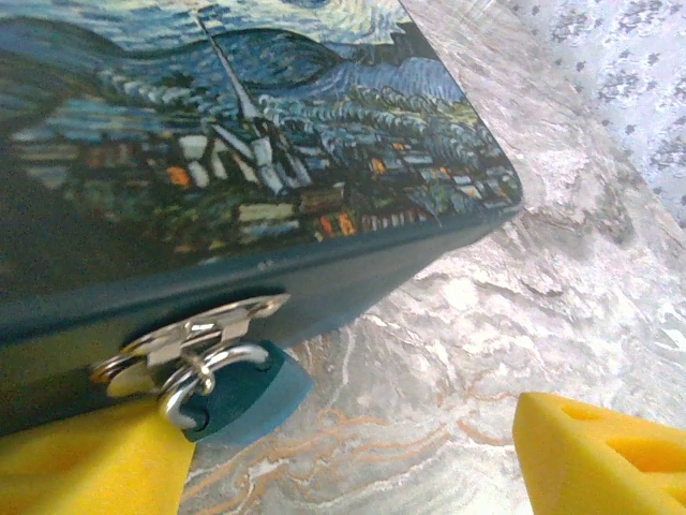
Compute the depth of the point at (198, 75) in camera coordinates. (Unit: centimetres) about 6.8 cm
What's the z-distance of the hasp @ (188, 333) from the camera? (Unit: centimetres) about 6.3 cm
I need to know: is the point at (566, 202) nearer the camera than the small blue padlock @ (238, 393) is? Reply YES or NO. NO
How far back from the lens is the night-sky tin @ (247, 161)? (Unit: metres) about 0.065 m
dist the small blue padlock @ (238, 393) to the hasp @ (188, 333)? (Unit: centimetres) about 2.7 cm
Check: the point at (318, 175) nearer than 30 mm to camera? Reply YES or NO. NO
